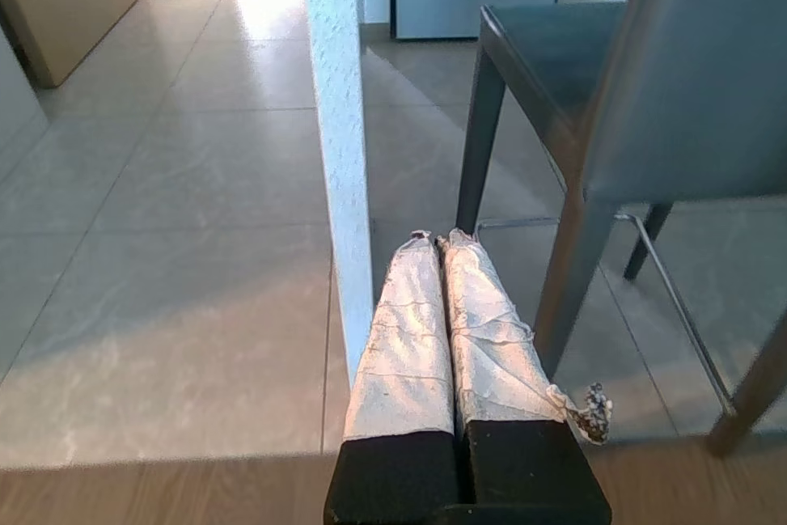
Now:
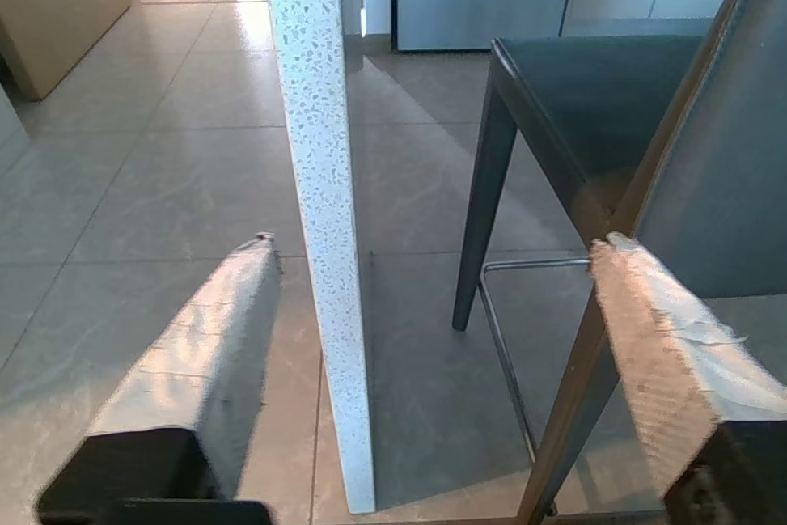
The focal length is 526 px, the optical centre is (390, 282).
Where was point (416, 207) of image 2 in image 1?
[415, 180]
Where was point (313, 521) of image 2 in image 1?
[324, 447]
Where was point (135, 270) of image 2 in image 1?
[153, 237]
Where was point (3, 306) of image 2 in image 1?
[32, 269]
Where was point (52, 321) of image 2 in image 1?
[78, 282]
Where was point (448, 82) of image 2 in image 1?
[444, 68]
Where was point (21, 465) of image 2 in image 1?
[56, 404]
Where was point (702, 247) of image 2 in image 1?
[644, 147]
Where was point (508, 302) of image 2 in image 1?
[501, 262]
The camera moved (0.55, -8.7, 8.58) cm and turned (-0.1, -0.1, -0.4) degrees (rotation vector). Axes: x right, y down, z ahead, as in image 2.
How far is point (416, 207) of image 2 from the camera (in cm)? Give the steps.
Match in image 1: (415, 180)
Lens distortion: small
Corrected for the turn = (415, 180) rotated by (0.1, 0.1, 0.4) degrees = (417, 179)
Disparity in y = 179 − 207 = -28 px
Pixels from centre = 179 − 282 = -103 px
Depth = (focal length × move down − pixels from centre × move ahead) / disparity = (526 × (-8.7) − (-103) × 8.58) / (-28) = (-4576.2 − (-883.74)) / (-28) = -3692.46 / (-28) = 131.9 cm
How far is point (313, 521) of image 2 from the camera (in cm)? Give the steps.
Match in image 1: (324, 447)
Lens distortion: small
Corrected for the turn = (324, 447) rotated by (0.1, 0.1, 0.4) degrees = (324, 445)
Disparity in y = 445 − 521 = -76 px
Pixels from centre = 445 − 282 = 163 px
Depth = (focal length × move down − pixels from centre × move ahead) / disparity = (526 × (-8.7) − 163 × 8.58) / (-76) = (-4576.2 − 1398.54) / (-76) = -5974.74 / (-76) = 78.6 cm
